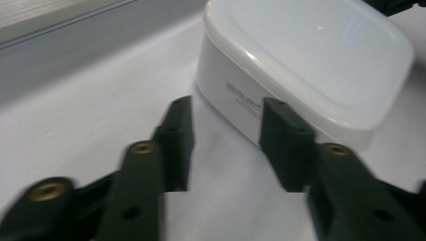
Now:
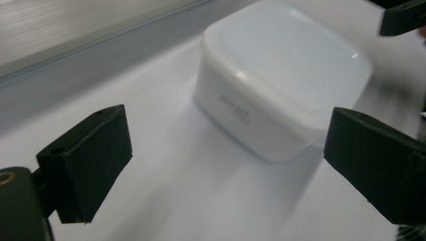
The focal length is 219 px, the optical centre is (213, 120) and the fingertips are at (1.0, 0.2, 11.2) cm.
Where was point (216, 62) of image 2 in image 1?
[222, 41]
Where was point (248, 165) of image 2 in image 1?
[258, 164]
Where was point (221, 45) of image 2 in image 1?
[227, 19]
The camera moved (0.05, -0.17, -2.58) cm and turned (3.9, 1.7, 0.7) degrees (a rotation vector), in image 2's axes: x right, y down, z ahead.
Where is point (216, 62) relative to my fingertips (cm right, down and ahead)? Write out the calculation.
In image 1: (222, 41)
Lens distortion: small
Corrected for the turn = (222, 41) rotated by (-3.9, -1.7, -0.7) degrees = (215, 57)
Parallax in y = 57 - 62 = -5 px, too small to triangulate
Estimated depth ≈ 15.3 cm
Right of the camera = (x - centre x) * depth / focal length = (216 - 213) * 15.3 / 219 = 0.2 cm
Down from the camera = (y - centre y) * depth / focal length = (62 - 120) * 15.3 / 219 = -4.1 cm
From the fingertips = (right, down, depth) - fingertips = (0.2, -4.1, 15.3) - (1.0, 0.2, 11.2) = (-0.8, -4.3, 4.1) cm
Would closing now pinch that exact spot? no
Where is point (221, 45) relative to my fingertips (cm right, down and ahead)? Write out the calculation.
In image 1: (227, 19)
Lens distortion: small
Corrected for the turn = (227, 19) rotated by (-3.9, -1.7, -0.7) degrees = (219, 37)
Parallax in y = 37 - 45 = -8 px, too small to triangulate
Estimated depth ≈ 15.7 cm
Right of the camera = (x - centre x) * depth / focal length = (221 - 213) * 15.7 / 219 = 0.6 cm
Down from the camera = (y - centre y) * depth / focal length = (45 - 120) * 15.7 / 219 = -5.4 cm
From the fingertips = (right, down, depth) - fingertips = (0.6, -5.4, 15.7) - (1.0, 0.2, 11.2) = (-0.4, -5.6, 4.5) cm
Would closing now pinch that exact spot? no
